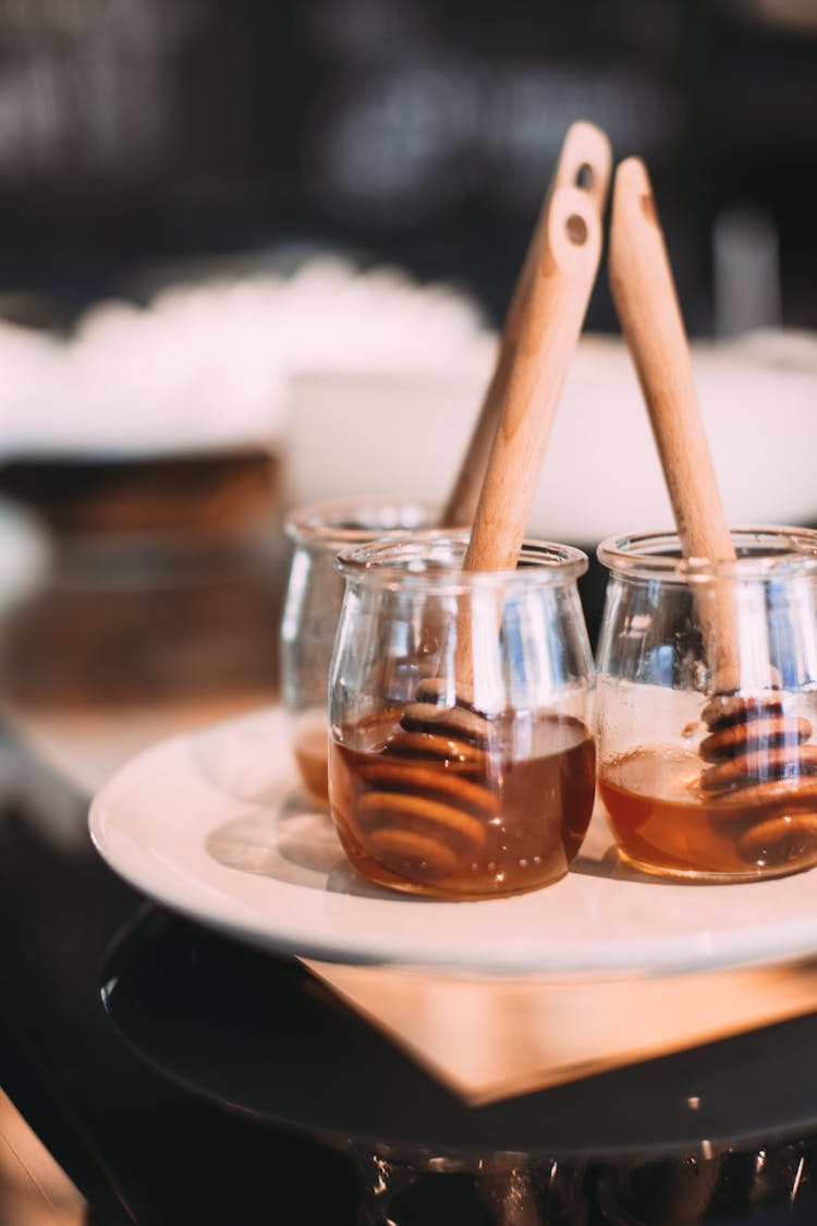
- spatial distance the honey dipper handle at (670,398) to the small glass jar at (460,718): 0.09m
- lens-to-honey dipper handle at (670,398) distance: 0.50m
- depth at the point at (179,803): 0.55m
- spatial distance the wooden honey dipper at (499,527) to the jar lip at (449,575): 0.02m
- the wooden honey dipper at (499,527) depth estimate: 0.49m
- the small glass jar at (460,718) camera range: 0.48m
